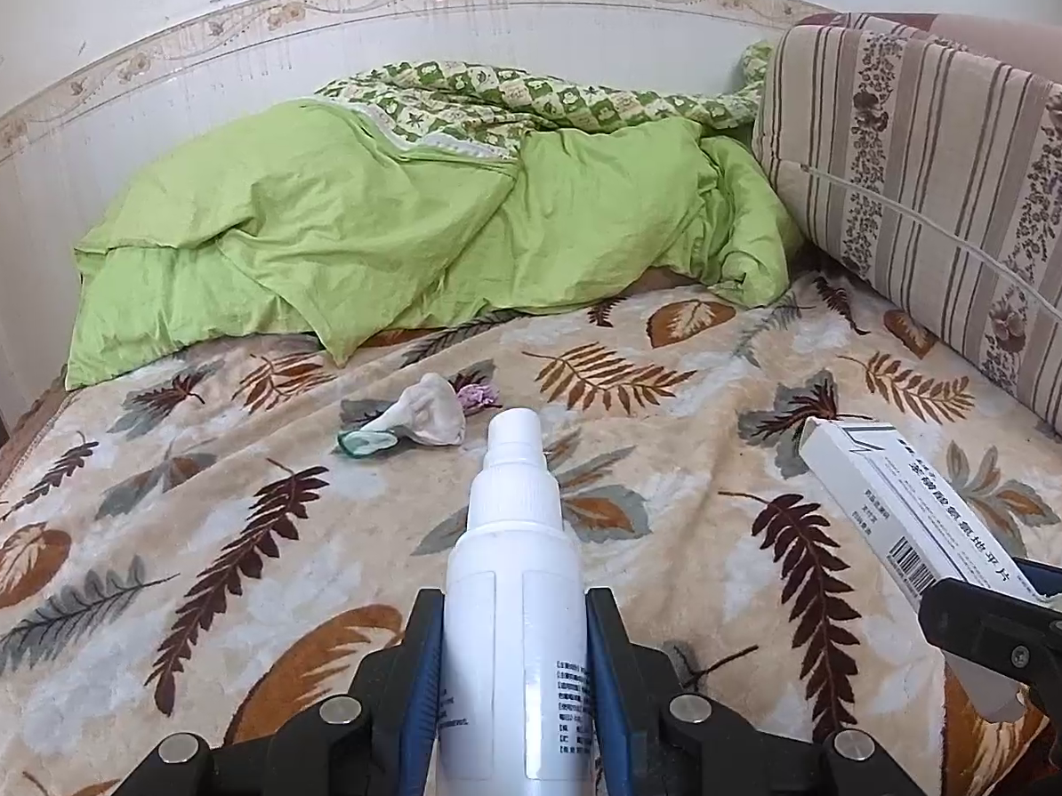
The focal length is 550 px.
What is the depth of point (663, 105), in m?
0.720
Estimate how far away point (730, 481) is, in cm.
38.0
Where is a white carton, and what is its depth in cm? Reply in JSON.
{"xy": [926, 535], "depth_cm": 12.8}
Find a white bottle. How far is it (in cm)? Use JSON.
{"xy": [516, 692], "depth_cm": 9.0}
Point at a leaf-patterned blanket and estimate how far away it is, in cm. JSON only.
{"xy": [180, 555], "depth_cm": 34.6}
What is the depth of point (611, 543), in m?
0.343
